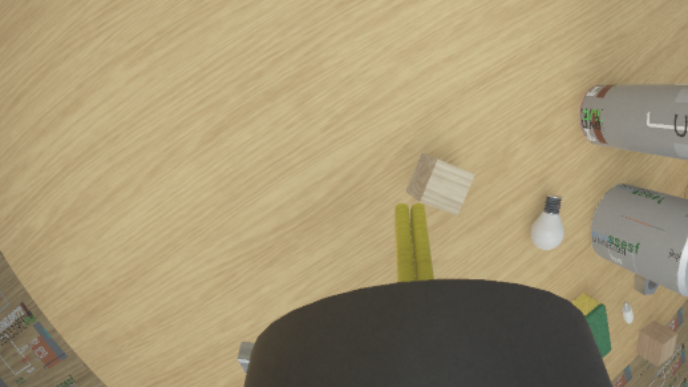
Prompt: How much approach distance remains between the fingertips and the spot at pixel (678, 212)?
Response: About 7.4 cm.

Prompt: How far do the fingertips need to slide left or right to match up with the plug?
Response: Right 24.9 cm.

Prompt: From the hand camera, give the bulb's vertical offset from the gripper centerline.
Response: Down 11.2 cm.

